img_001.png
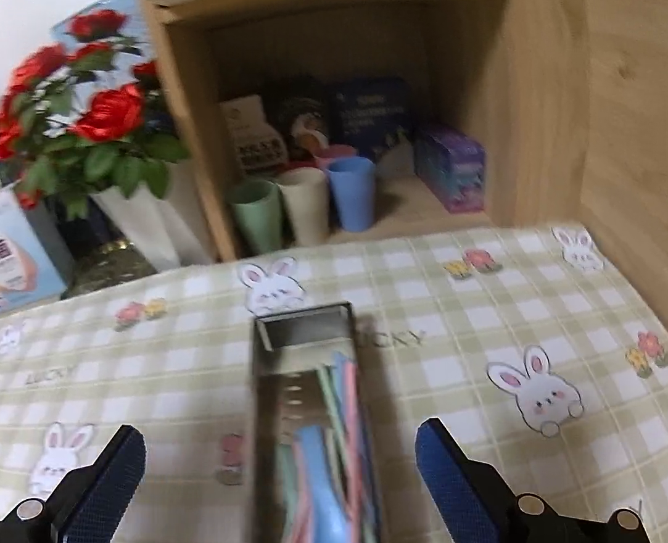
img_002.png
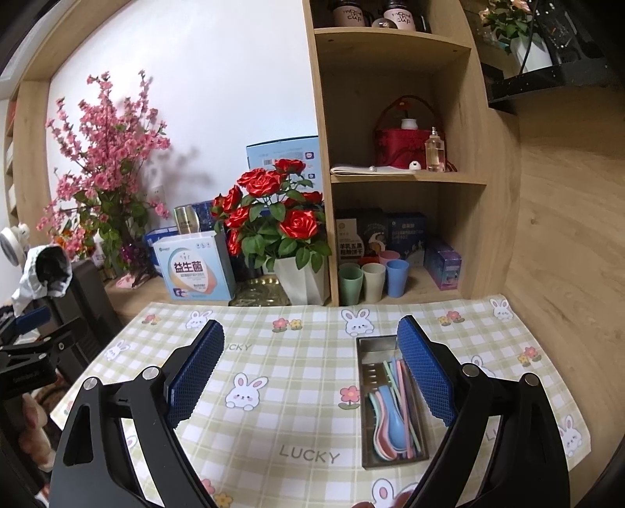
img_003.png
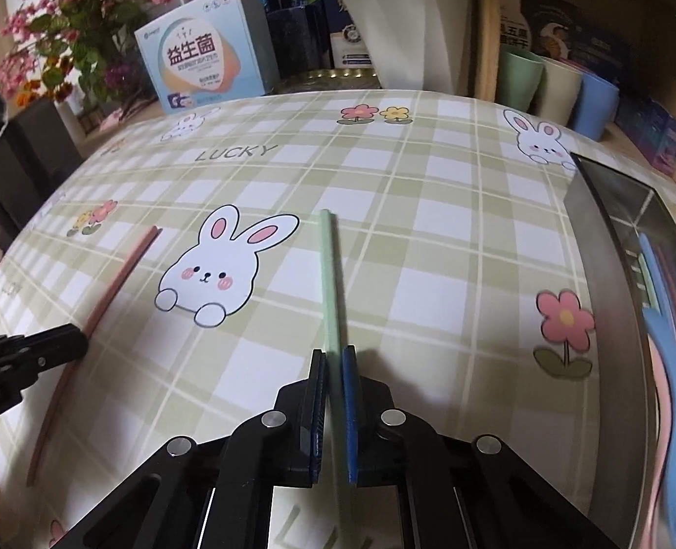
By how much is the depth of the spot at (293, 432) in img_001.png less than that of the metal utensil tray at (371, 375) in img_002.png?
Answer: 134 millimetres
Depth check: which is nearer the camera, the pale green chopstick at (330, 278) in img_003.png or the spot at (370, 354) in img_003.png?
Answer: the spot at (370, 354) in img_003.png
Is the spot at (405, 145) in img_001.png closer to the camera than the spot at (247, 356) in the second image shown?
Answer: no
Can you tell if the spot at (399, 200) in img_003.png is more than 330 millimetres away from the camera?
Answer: no
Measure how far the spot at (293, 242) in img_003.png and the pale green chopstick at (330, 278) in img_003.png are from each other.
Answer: around 37 millimetres
